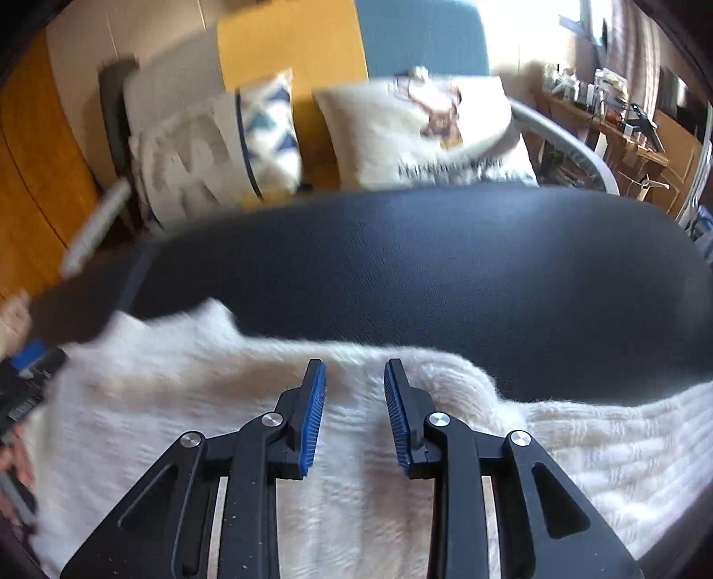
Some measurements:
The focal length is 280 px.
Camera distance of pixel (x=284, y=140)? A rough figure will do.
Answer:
22 inches
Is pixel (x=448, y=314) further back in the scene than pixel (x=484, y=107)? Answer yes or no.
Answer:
No
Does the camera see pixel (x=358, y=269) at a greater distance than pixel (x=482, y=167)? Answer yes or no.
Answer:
No
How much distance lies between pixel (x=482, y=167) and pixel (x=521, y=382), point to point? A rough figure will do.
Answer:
23 inches
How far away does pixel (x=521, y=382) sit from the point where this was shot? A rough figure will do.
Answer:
5 inches
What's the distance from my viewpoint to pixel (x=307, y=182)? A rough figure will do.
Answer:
25 inches
